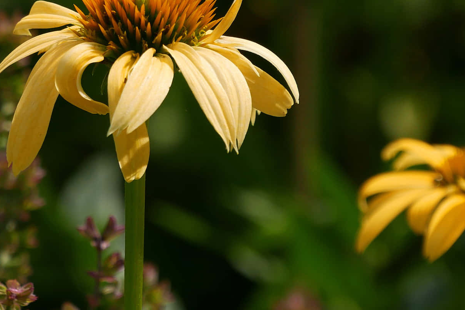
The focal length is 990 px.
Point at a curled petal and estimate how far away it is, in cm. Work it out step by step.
Pixel: (35, 109)
Edges: (13, 172), (58, 44)
Size in pixels = √((58 − 13)² + (172 − 44)²) = 136 px
True size ≈ 3.2 cm
Depth = focal length × true size / size in pixels = 990 × 3.2 / 136 = 23.3 cm
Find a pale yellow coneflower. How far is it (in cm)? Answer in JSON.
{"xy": [142, 65], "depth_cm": 23.4}
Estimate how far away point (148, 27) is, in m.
0.255
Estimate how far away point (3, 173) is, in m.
0.287
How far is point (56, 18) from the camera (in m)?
0.268
